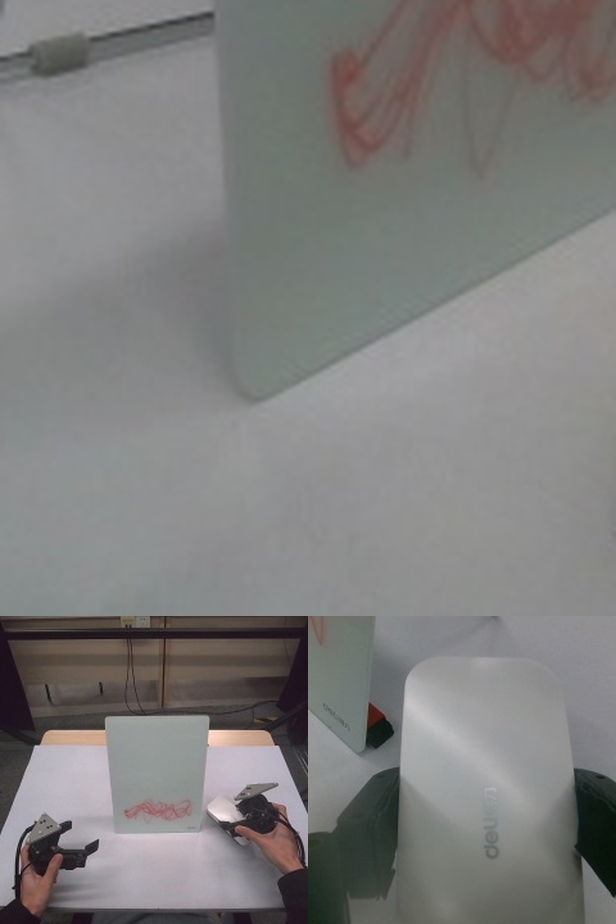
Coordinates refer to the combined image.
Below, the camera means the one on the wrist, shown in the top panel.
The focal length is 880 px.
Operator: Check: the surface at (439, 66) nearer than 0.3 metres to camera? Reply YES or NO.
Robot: YES.
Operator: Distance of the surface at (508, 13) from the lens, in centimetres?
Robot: ~22.3 centimetres.
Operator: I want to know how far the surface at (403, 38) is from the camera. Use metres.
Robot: ~0.198 metres.
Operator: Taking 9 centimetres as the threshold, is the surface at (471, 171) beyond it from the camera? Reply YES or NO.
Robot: YES.
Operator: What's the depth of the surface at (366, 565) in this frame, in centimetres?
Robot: ~17.7 centimetres.
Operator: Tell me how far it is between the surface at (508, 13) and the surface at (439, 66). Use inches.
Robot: ~1.1 inches.
